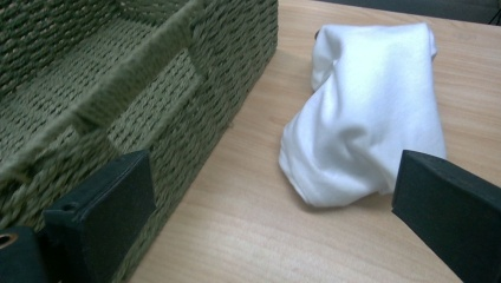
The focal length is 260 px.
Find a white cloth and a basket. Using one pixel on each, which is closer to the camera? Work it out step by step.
White cloth: at (368, 117), depth ≈ 17.0 cm
Basket: at (129, 73), depth ≈ 13.0 cm
Compare the depths: 13.0 < 17.0
Answer: basket
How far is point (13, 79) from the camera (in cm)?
29.2
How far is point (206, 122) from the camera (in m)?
0.21
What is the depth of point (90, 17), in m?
0.35
